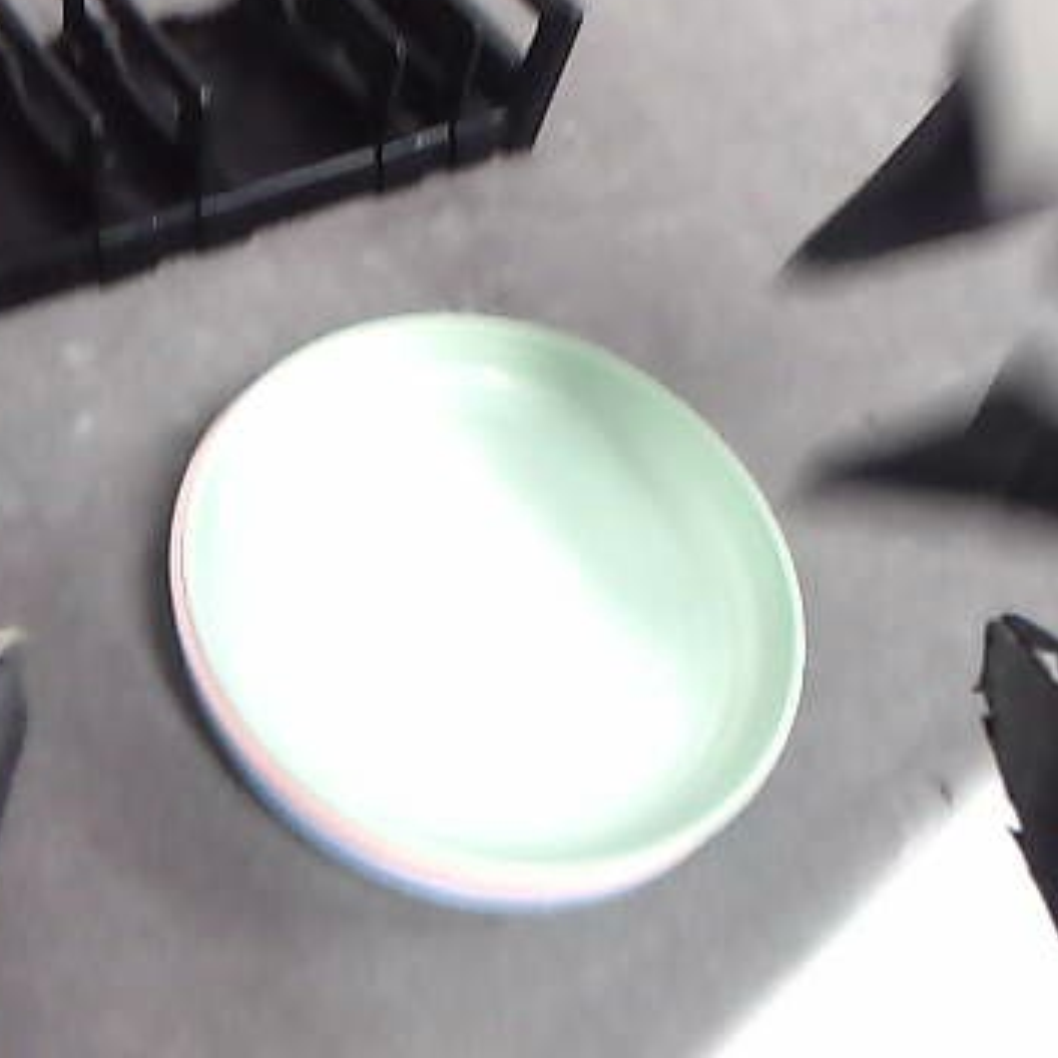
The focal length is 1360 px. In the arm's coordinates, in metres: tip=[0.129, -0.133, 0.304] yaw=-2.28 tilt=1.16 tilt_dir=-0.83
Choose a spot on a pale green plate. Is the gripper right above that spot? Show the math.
Pale green plate: pixel (488, 590)
Where the gripper would land: below the image
Error right in the image ≈ 0.065 m
Error up in the image ≈ 0.210 m
Image right, in the arm's axes = (cos(yaw), sin(yaw)) = (cos(-2.28), sin(-2.28)) = (-0.651, -0.759)
Image up, in the arm's axes = (-sin(yaw), cos(yaw)) = (0.759, -0.651)
Move = error right · image right + error up · image up = 0.065 · (-0.651, -0.759) + 0.210 · (0.759, -0.651) = (0.117, -0.186) m
New position = tip + move = (0.129, -0.133) + (0.117, -0.186) = (0.246, -0.319) m
Length of the move = √(0.117² + (-0.186)²) = 0.220 m
Lined up (within 0.02 m)? 0.220 ≥ 0.02, so no
